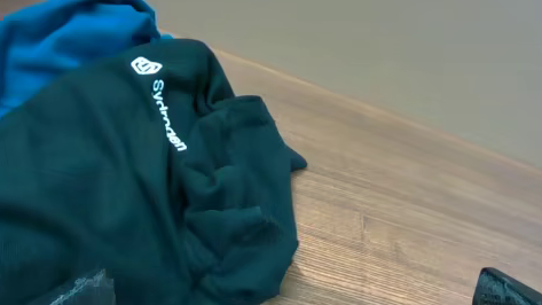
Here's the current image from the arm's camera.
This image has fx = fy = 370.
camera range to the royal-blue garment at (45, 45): 31.5 cm
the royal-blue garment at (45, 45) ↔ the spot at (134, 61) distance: 7.2 cm
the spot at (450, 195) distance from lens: 45.3 cm
